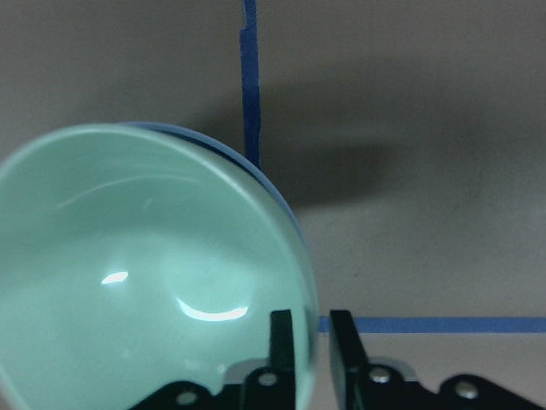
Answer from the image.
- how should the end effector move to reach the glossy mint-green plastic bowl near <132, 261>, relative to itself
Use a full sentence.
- My fingers reach the glossy mint-green plastic bowl near <132, 261> once I move 8.4 centimeters to the left, 0.6 centimeters up and 7.1 centimeters forward.
